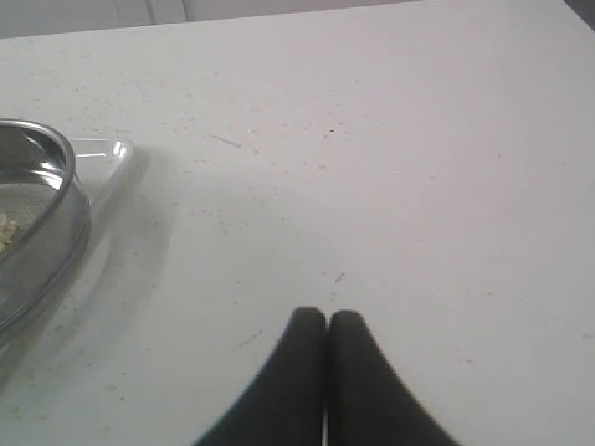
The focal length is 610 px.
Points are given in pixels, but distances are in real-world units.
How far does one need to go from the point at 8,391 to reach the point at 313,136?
0.878 ft

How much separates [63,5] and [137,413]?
73.0 cm

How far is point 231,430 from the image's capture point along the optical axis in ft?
0.252

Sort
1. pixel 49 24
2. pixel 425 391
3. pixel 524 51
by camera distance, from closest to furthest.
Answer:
pixel 425 391 → pixel 524 51 → pixel 49 24

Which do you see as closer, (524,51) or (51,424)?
(51,424)

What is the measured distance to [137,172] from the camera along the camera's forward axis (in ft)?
1.514

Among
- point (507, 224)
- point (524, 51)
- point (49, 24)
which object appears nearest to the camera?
point (507, 224)

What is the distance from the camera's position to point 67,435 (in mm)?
293

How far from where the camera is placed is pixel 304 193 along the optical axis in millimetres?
418

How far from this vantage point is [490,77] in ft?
1.703

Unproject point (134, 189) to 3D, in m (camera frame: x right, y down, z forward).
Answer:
(-0.116, -0.024, 0.443)

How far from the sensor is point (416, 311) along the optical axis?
32.6 cm

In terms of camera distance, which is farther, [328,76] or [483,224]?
[328,76]

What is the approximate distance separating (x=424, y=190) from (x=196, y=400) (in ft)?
0.655

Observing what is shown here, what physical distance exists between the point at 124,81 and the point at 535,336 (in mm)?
446

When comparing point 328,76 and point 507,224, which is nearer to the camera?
point 507,224

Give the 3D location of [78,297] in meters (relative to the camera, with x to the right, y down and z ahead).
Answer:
(-0.125, 0.042, 0.362)

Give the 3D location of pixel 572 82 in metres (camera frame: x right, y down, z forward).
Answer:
(0.229, -0.117, 0.499)

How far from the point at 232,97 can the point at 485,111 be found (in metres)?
0.217

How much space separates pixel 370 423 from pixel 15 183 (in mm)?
441

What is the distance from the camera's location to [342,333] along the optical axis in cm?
10.4

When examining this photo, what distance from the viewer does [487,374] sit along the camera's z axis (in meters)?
0.292

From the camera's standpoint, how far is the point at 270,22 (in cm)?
67.0
